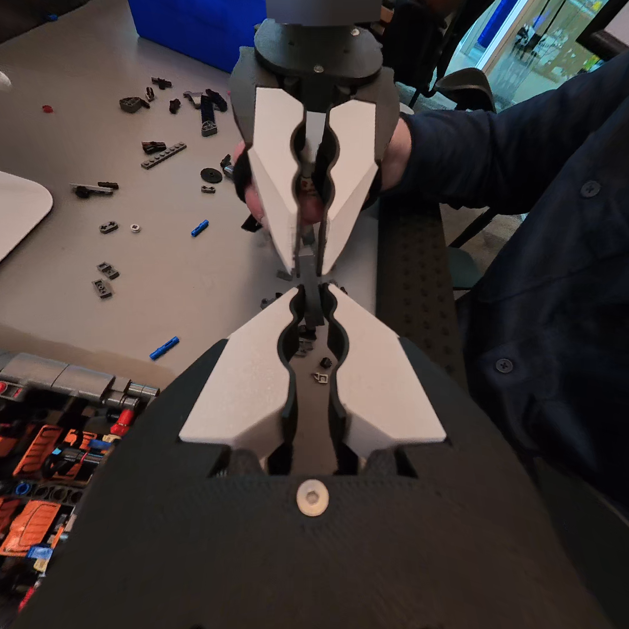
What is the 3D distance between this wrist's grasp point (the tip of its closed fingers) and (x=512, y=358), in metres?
0.231

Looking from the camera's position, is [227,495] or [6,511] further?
[6,511]

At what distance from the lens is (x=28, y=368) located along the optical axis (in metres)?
0.142

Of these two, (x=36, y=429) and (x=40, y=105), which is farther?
(x=40, y=105)

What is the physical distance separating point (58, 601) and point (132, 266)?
25.0cm

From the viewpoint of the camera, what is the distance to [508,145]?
0.331m

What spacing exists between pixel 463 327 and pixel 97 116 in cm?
50.0

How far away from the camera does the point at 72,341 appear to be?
0.651ft

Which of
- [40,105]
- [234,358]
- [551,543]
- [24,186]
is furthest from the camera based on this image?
[40,105]

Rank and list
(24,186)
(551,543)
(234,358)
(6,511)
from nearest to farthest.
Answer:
(551,543), (234,358), (6,511), (24,186)

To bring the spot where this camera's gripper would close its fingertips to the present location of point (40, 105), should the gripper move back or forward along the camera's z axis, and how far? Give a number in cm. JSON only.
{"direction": "forward", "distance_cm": 13.9}

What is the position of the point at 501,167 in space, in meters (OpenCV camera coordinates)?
(0.245, -0.192, 0.347)

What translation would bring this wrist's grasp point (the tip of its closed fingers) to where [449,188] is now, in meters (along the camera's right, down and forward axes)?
(0.174, -0.146, 0.187)

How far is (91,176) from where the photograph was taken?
0.881 ft

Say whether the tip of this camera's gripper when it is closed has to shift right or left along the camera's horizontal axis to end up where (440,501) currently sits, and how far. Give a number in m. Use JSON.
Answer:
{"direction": "right", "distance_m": 0.023}

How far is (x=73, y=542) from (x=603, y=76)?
1.612ft

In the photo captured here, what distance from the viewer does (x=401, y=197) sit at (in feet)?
1.203

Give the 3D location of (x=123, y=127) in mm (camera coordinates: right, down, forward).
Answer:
(-226, -220, 312)

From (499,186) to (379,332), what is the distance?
38.1 centimetres

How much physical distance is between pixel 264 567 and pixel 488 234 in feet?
7.527

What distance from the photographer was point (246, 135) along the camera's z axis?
0.128m

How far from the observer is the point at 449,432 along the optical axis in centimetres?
6.4

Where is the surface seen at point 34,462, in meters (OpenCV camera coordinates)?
(-0.146, 0.078, 0.138)

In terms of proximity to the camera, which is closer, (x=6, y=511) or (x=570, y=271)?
(x=6, y=511)

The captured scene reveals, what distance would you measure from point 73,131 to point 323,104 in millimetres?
307

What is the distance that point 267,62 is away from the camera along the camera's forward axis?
140mm

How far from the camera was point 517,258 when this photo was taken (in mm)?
271
